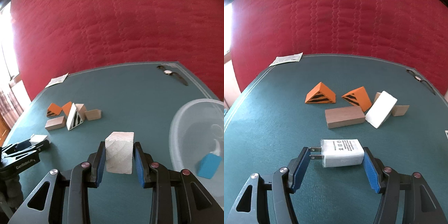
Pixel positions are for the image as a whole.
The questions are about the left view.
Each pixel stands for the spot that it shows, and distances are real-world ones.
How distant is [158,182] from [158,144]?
117 millimetres

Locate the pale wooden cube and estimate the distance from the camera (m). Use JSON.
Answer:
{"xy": [120, 152], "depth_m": 0.107}

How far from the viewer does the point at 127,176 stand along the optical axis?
0.13 meters

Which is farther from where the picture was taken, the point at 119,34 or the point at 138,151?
the point at 119,34

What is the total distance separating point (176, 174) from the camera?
63 mm

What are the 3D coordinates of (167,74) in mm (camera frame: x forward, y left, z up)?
(340, -205, 144)

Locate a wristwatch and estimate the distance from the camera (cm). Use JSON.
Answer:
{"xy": [170, 74], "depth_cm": 33.4}

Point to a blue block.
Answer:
[208, 166]

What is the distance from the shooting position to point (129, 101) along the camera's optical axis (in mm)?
263

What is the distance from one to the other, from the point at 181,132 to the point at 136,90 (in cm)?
18.3

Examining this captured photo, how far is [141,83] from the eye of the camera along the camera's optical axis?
0.32 meters

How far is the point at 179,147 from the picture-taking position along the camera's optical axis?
113 millimetres

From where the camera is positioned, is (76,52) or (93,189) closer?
(93,189)

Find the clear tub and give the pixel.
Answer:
(179, 117)

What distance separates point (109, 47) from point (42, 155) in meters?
0.55

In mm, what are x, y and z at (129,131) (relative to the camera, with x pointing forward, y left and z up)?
(194, -33, -36)

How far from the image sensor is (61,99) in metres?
0.36

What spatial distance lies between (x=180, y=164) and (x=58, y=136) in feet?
0.79

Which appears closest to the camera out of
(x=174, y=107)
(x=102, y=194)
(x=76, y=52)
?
(x=102, y=194)

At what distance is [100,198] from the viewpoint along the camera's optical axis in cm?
11.2

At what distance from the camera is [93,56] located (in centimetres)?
52.5
